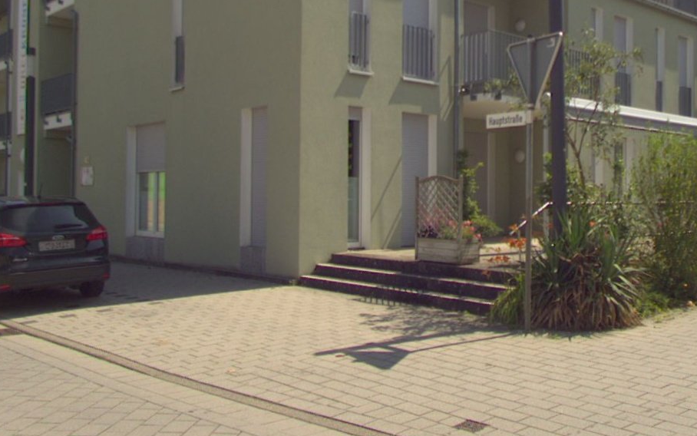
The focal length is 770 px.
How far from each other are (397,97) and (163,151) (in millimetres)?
5443

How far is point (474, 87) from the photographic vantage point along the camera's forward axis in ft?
46.4

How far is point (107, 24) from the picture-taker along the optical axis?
1775 cm

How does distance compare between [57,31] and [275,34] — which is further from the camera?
[57,31]

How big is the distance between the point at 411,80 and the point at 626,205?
5.53m

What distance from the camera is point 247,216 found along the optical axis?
1341 cm

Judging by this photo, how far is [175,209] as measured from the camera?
15.2 metres

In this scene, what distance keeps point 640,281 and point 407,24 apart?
7108 millimetres

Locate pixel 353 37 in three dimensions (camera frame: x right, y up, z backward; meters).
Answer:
(0.09, 2.97, -12.85)

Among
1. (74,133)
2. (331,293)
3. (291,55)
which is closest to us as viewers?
(331,293)

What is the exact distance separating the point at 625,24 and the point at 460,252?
11.0 meters

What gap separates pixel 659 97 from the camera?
19.4m

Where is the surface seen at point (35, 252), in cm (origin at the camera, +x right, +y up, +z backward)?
(-400, -41, -1015)

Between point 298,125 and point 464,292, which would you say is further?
point 298,125

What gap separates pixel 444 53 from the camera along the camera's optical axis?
14116 millimetres

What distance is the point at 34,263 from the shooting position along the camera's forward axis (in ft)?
33.6

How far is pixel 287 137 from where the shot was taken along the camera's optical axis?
1229cm

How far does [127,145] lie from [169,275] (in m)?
3.68

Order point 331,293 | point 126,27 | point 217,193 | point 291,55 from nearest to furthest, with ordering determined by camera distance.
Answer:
point 331,293 → point 291,55 → point 217,193 → point 126,27

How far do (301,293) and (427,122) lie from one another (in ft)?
14.2

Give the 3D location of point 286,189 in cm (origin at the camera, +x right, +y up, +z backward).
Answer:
(-97, 45, -1230)

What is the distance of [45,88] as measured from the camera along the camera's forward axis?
820 inches
